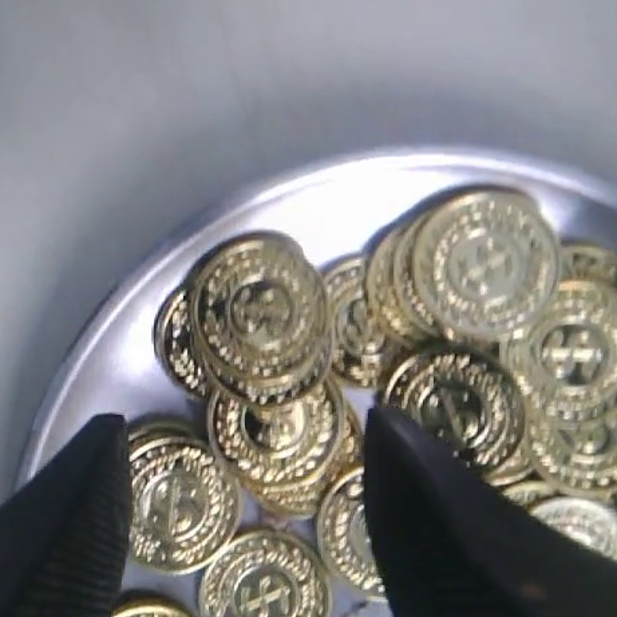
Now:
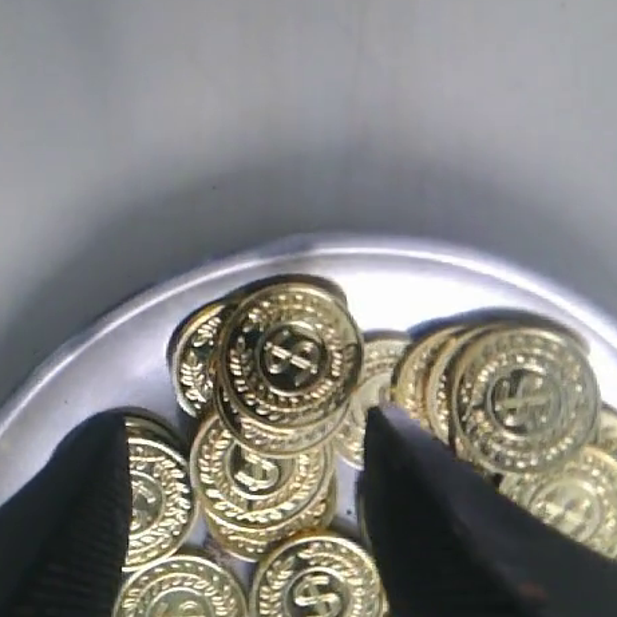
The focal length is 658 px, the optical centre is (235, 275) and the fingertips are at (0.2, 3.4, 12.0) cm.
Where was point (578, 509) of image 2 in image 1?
[583, 344]
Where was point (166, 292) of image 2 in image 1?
[129, 293]
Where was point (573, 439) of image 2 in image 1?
[545, 282]
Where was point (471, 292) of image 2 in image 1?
[407, 187]
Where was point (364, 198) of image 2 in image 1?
[278, 145]
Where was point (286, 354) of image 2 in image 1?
[254, 311]
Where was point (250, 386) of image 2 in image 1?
[235, 351]
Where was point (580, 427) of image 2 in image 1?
[547, 269]
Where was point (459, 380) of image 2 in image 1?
[421, 272]
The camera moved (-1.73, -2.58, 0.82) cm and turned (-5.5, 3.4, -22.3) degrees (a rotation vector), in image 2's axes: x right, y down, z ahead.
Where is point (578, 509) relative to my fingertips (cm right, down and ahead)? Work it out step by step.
Match in image 1: (583, 344)
Lens distortion: small
Corrected for the turn = (583, 344) rotated by (5.5, -3.4, 22.3) degrees = (493, 395)
Disparity in y = 395 − 509 = -114 px
Pixels from centre = 395 − 275 = 120 px
Depth = (focal length × move down − pixels from centre × move ahead) / disparity = (658 × (-2.58) − 120 × 0.82) / (-114) = (-1697.64 − 98.4) / (-114) = -1796.04 / (-114) = 15.8 cm
Right of the camera = (x − centre x) × depth / focal length = (578 − 235) × 15.8 / 658 = 8.2 cm
Down from the camera = (y − centre y) × depth / focal length = (509 − 275) × 15.8 / 658 = 5.6 cm
From the fingertips = (right, down, depth) − fingertips = (8.2, 5.6, 15.8) − (0.2, 3.4, 12.0) = (8.0, 2.2, 3.8) cm
Would closing now pinch that exact spot? no
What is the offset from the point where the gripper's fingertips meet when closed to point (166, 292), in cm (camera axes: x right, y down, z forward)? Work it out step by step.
Match in image 1: (129, 293)
Lens distortion: small
Corrected for the turn = (129, 293) rotated by (5.5, -3.4, 22.3) degrees = (102, 181)
Disparity in y = 181 − 292 = -111 px
Pixels from centre = 181 − 275 = -94 px
Depth = (focal length × move down − pixels from centre × move ahead) / disparity = (658 × (-2.58) − (-94) × 0.82) / (-111) = (-1697.64 − (-77.08)) / (-111) = -1620.56 / (-111) = 14.6 cm
Right of the camera = (x − centre x) × depth / focal length = (166 − 235) × 14.6 / 658 = -1.5 cm
Down from the camera = (y − centre y) × depth / focal length = (292 − 275) × 14.6 / 658 = 0.4 cm
From the fingertips = (right, down, depth) − fingertips = (-1.5, 0.4, 14.6) − (0.2, 3.4, 12.0) = (-1.7, -3.0, 2.6) cm
Would closing now pinch that exact spot? no
